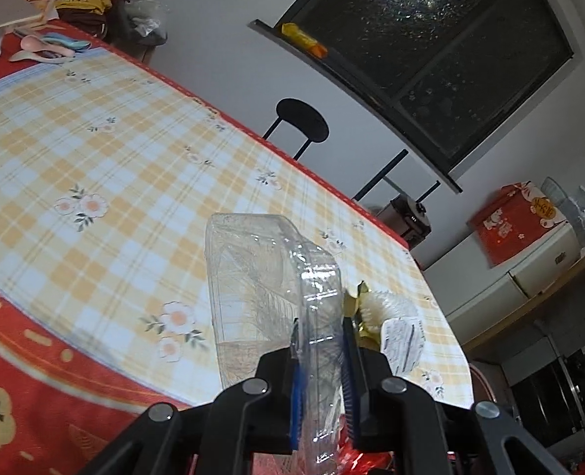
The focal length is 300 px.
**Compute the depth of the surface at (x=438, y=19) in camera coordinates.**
1174 mm.

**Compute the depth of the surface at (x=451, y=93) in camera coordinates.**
1492 mm.

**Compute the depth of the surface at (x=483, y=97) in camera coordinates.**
1493 mm.

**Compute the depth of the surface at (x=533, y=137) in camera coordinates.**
1481 mm.

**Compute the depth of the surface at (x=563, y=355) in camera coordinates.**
2305 mm.

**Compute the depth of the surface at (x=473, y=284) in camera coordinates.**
1674 mm.

